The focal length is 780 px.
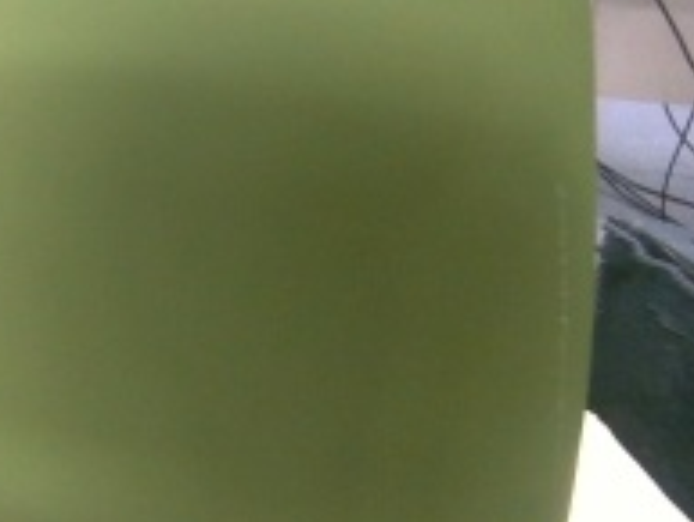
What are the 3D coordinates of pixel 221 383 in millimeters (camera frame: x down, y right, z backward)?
(10, -10, -61)

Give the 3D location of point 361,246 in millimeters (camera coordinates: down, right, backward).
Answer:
(-1, 1, -59)

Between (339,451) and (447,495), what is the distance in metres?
0.011

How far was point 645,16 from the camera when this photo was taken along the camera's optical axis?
1.417m

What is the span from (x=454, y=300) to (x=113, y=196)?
2.7 cm

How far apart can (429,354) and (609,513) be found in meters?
0.304

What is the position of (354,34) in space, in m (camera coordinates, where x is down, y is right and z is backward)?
(-0.016, 0.000, -0.054)

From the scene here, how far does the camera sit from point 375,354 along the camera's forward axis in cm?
6.2

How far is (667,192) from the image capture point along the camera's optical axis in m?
1.920

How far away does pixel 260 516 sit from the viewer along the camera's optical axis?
6.6 centimetres

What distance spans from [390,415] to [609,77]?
1543mm

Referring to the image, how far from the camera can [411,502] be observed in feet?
0.227

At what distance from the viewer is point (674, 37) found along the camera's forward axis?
1.433 metres

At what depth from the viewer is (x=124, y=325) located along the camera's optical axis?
59mm

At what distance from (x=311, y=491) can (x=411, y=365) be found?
0.014 metres

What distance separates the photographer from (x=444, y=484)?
70 millimetres

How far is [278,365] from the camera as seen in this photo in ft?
0.200
